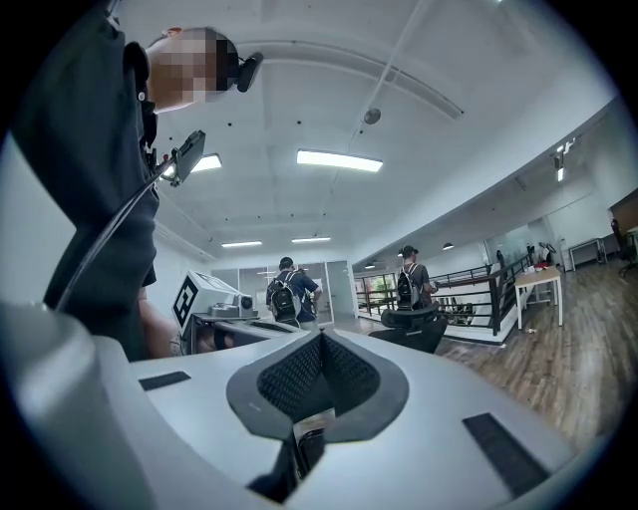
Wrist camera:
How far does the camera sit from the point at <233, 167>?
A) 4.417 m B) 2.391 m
B
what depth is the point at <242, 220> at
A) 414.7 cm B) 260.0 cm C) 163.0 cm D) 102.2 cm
A
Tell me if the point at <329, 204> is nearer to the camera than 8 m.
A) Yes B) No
A
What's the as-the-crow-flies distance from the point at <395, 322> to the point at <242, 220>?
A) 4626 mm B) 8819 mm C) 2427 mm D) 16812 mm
A
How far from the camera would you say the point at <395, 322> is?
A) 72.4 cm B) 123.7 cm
A
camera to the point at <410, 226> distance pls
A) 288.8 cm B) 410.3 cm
A
